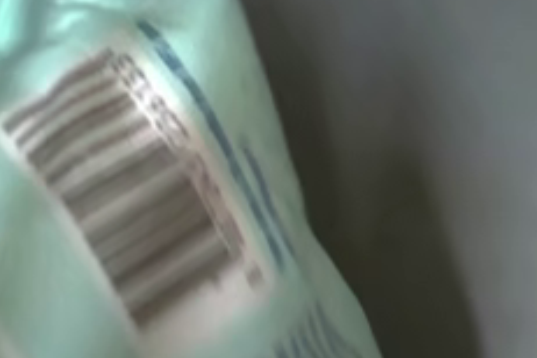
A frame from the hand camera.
Suppose a camera move to centre the printed black barcode is too large. Which side of centre will the printed black barcode end up on, left or right?
Answer: right
The printed black barcode would fall on which page of a book spread, left or right, if the image is printed as-is?
Answer: left
